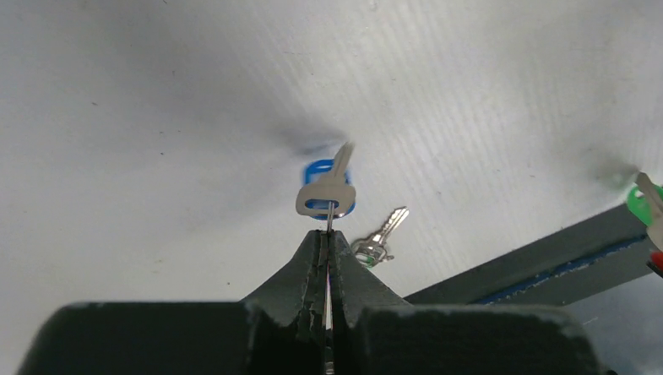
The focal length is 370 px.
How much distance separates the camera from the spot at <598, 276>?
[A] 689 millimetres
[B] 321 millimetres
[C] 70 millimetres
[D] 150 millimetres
B
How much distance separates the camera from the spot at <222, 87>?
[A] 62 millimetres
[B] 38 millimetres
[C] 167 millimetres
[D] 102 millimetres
C
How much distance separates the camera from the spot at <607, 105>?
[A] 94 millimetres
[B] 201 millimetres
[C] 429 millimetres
B
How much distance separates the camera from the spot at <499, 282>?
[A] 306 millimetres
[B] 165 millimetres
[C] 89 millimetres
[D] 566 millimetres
A
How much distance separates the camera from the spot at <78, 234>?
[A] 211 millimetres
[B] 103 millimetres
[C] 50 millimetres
A
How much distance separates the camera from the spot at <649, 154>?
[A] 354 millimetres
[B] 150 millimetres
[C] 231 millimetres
C
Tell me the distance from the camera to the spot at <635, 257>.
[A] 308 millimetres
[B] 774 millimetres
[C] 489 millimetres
A
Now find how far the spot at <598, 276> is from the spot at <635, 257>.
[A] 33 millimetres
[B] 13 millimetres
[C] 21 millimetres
A
